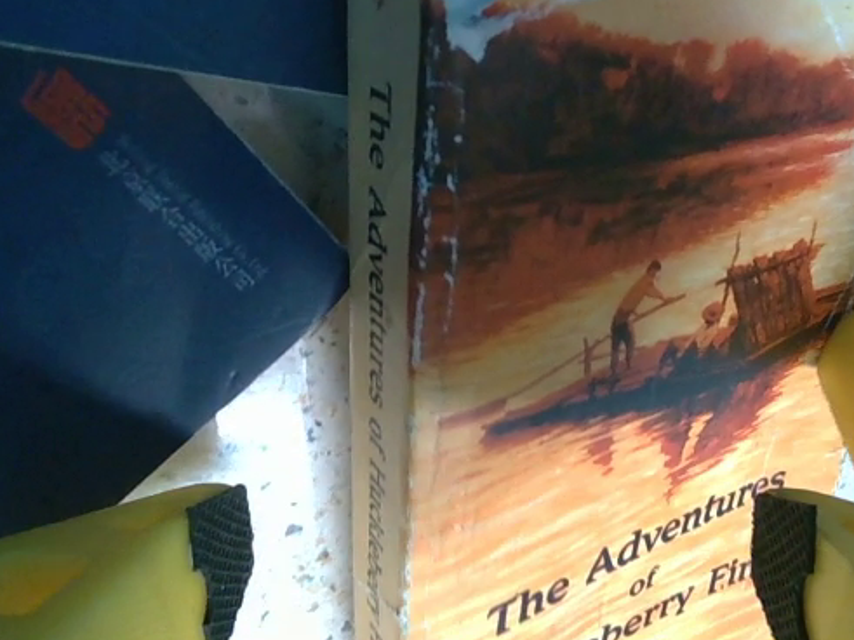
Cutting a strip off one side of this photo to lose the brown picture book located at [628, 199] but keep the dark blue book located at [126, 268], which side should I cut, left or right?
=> right
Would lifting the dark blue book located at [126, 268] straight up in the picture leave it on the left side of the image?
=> yes
